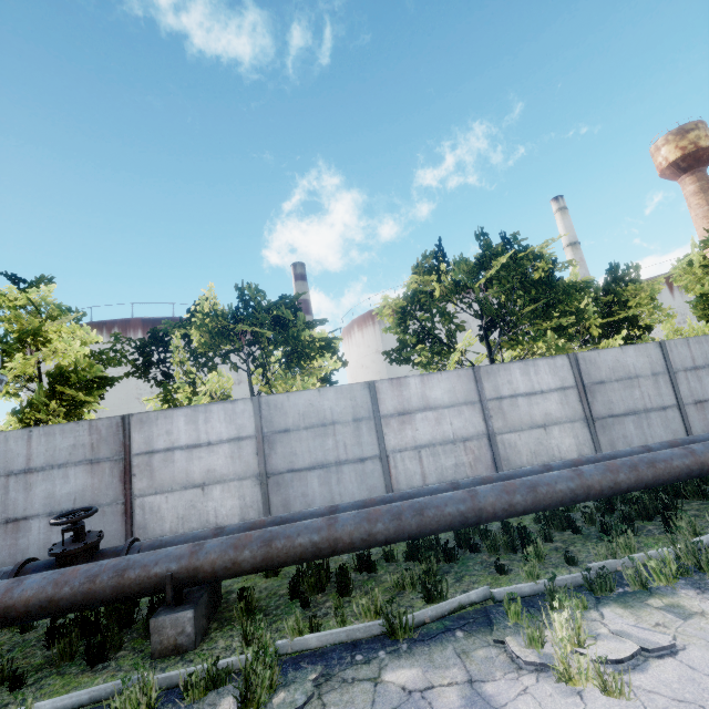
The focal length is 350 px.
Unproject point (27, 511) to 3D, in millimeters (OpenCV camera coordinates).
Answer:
(-6940, 3323, 7516)

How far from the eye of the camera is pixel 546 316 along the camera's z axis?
11703 mm

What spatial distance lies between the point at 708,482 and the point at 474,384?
577 cm

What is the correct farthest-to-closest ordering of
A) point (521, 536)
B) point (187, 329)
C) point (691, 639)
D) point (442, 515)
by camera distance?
point (187, 329) > point (521, 536) > point (442, 515) > point (691, 639)

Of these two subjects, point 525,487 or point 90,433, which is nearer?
point 525,487

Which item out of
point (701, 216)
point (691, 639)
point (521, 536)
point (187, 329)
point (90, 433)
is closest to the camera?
point (691, 639)

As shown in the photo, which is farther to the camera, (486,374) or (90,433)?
(486,374)

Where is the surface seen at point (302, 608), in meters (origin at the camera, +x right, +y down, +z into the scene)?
(-0.80, 3.93, 5.48)

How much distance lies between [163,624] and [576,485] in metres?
6.71

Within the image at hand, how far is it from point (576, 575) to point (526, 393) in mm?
5348

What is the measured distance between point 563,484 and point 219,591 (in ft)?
20.6

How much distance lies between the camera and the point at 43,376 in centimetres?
6862

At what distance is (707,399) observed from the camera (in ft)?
33.6

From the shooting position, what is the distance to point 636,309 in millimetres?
13836

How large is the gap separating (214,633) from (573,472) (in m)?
6.37

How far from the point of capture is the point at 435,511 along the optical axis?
5.70 m

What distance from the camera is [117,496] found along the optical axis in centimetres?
780

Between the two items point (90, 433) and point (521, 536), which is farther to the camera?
point (90, 433)

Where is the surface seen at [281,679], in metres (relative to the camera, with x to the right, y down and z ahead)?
(-0.80, 3.61, 3.93)

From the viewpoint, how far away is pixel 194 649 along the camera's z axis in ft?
15.9

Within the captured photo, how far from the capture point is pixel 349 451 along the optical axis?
8672mm

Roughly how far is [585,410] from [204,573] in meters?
9.78

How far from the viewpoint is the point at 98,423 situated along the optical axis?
26.5ft
